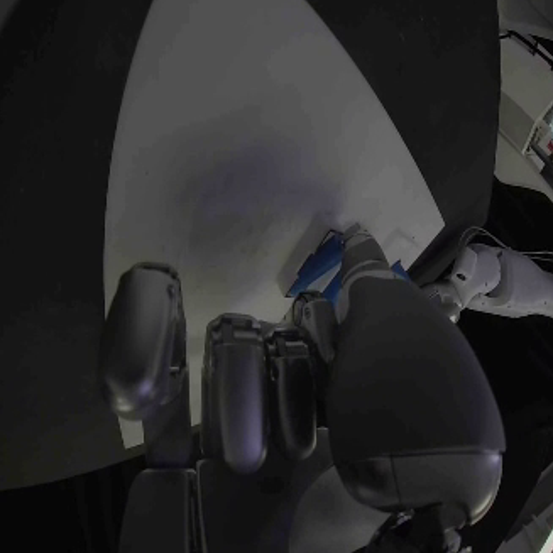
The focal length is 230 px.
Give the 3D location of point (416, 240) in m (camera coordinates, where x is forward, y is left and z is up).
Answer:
(0.271, -0.189, 0.042)

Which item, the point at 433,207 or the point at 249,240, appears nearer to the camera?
the point at 249,240

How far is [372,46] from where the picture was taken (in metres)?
0.08

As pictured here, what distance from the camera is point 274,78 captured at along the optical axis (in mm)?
80

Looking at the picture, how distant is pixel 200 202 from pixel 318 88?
0.07 metres

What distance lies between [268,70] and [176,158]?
4.4 cm

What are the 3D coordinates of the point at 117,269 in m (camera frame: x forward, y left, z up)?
(0.099, 0.078, 0.004)

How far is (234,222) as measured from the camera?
0.388 feet

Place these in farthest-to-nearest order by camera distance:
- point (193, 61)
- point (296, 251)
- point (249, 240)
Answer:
point (296, 251)
point (249, 240)
point (193, 61)

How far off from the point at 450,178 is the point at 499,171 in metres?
1.40

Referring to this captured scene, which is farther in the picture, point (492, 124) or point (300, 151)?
point (492, 124)

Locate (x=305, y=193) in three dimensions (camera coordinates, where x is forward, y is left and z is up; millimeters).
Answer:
(129, -16, 39)

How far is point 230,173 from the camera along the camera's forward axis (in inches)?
3.92

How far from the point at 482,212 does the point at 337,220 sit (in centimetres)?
52.4

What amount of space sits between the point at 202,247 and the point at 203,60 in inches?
2.86

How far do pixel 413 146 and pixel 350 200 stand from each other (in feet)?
0.21

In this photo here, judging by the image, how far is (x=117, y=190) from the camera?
78 millimetres

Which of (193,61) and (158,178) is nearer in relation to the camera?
(193,61)

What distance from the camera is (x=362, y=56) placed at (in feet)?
0.28

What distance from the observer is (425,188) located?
0.19m

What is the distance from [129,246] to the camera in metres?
0.10

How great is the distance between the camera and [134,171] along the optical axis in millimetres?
77

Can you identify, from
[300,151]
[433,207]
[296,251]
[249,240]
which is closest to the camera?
[300,151]
